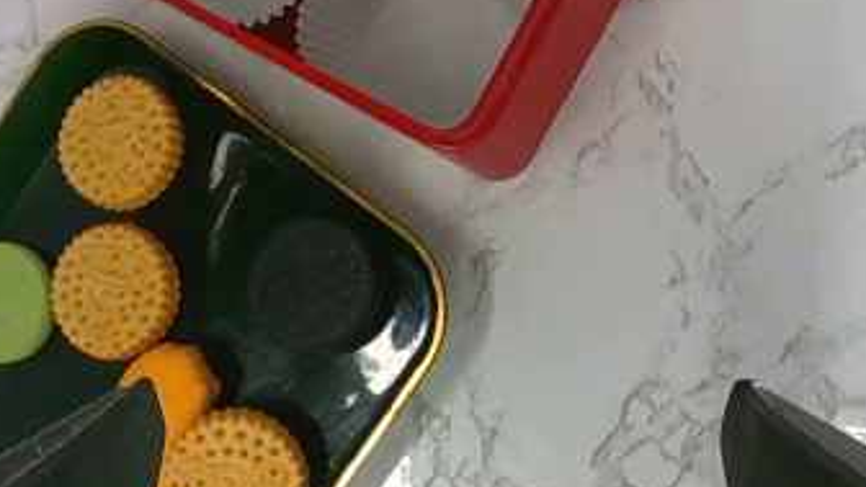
(1) Scanning sideways across the image, starting from which edge, right or left, would the orange cookie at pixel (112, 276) turn up sooner? Format: JSON
Solution: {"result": "left"}
(2) If the orange cookie were nudged away from the picture's centre line, which way would it travel, right or left? Format: JSON
Solution: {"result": "left"}
